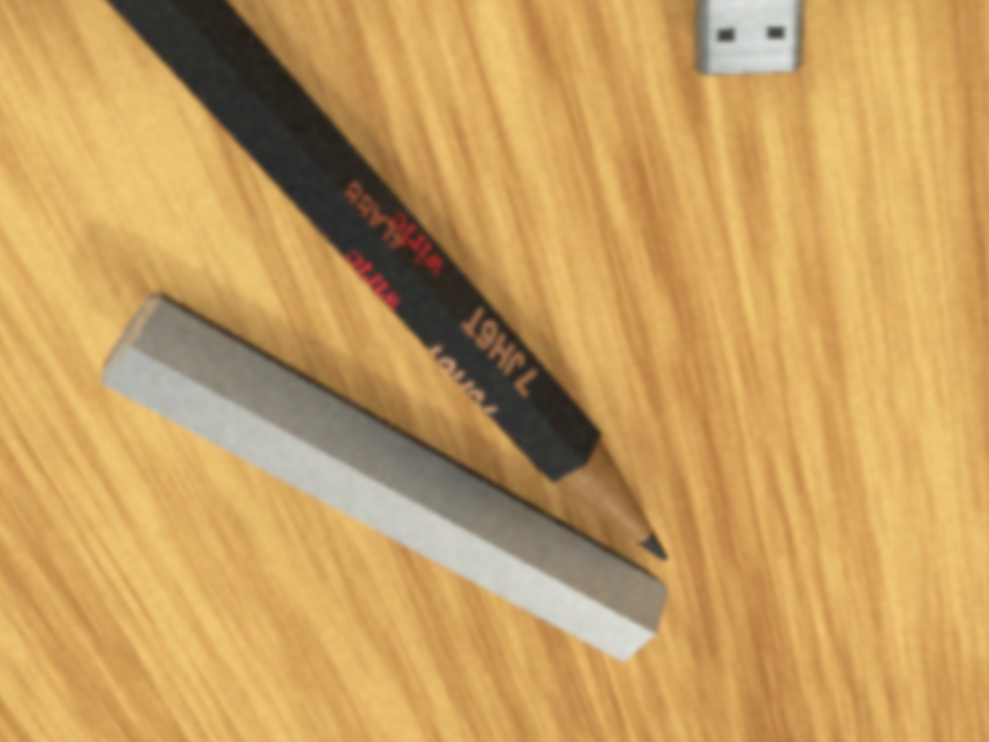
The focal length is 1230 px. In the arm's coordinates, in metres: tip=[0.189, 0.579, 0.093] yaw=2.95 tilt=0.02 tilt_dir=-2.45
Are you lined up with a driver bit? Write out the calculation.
Driver bit: at (380, 474)
Where the gripper would land: (602, 350)
Error right in the image ≈ -0.020 m
Error up in the image ≈ -0.007 m
Image right, in the arm's axes = (cos(yaw), sin(yaw)) = (cos(2.95), sin(2.95)) = (-0.982, 0.190)
Image up, in the arm's axes = (-sin(yaw), cos(yaw)) = (-0.190, -0.982)
Move = error right × image right + error up × image up = -0.020 × (-0.982, 0.190) + (-0.007) × (-0.190, -0.982) = (0.021, 0.003) m
New position = tip + move = (0.189, 0.579) + (0.021, 0.003) = (0.210, 0.582) m
Distance to move = √(0.021² + 0.003²) = 0.021 m
Lined up (within 0.02 m)? 0.021 ≥ 0.02, so no
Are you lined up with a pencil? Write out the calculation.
Pencil: at (227, 67)
Where the gripper would land: (602, 350)
Error right in the image ≈ -0.026 m
Error up in the image ≈ 0.032 m
Image right, in the arm's axes = (cos(yaw), sin(yaw)) = (cos(2.95), sin(2.95)) = (-0.982, 0.190)
Image up, in the arm's axes = (-sin(yaw), cos(yaw)) = (-0.190, -0.982)
Move = error right × image right + error up × image up = -0.026 × (-0.982, 0.190) + 0.032 × (-0.190, -0.982) = (0.019, -0.036) m
New position = tip + move = (0.189, 0.579) + (0.019, -0.036) = (0.208, 0.543) m
Distance to move = √(0.019² + (-0.036)²) = 0.041 m
Lined up (within 0.02 m)? 0.041 ≥ 0.02, so no
